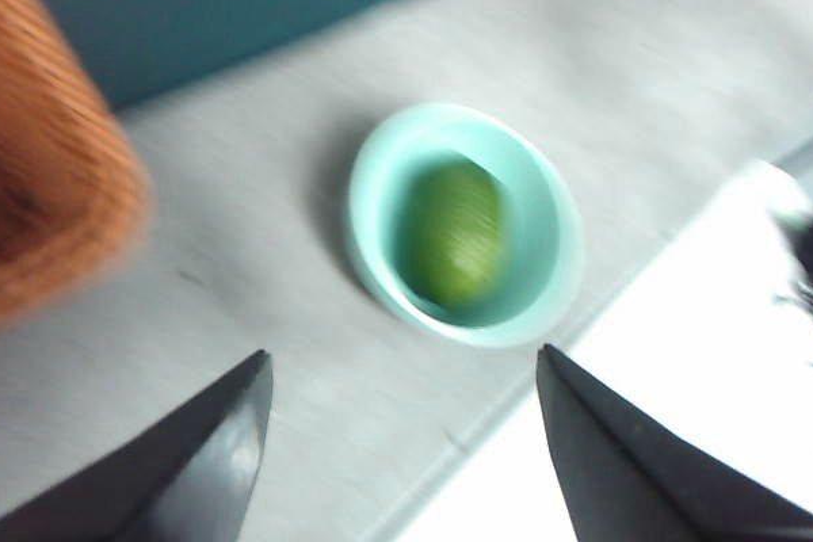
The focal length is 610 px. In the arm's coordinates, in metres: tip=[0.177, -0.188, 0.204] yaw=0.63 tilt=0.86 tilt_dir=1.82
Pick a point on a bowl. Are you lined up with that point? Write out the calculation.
Bowl: at (535, 218)
Spot straight below the gripper: (250, 441)
Gap right in the image ≈ 0.136 m
Gap up in the image ≈ 0.115 m
Image right, in the arm's axes = (cos(yaw), sin(yaw)) = (cos(0.63), sin(0.63)) = (0.808, 0.589)
Image up, in the arm's axes = (-sin(yaw), cos(yaw)) = (-0.589, 0.808)
Move = gap right × image right + gap up × image up = 0.136 × (0.808, 0.589) + 0.115 × (-0.589, 0.808) = (0.042, 0.173) m
Goal = tip + move = (0.177, -0.188) + (0.042, 0.173) = (0.219, -0.015) m
Distance to move = √(0.042² + 0.173²) = 0.178 m
Lined up (within 0.02 m)? 0.178 ≥ 0.02, so no
